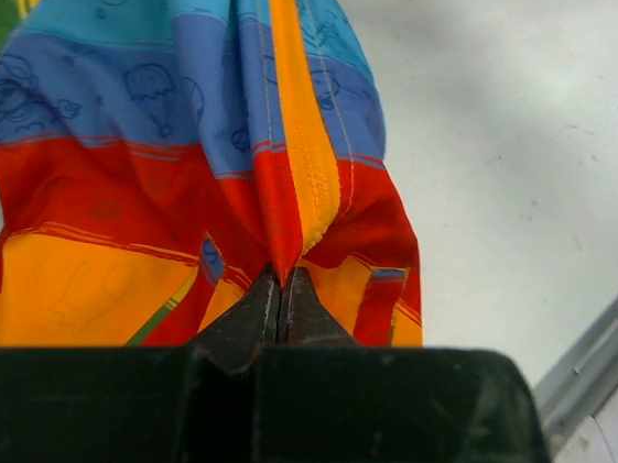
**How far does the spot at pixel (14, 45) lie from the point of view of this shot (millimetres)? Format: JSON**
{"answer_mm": 211}

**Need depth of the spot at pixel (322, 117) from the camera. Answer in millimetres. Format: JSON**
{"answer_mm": 151}

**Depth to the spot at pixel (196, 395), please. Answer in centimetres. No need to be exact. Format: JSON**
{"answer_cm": 4}

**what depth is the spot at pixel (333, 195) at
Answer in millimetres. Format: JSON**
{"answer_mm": 139}

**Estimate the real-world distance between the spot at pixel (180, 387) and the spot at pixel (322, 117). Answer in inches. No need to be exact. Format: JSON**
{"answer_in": 5}

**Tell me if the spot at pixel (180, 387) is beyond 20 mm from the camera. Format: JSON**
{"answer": true}

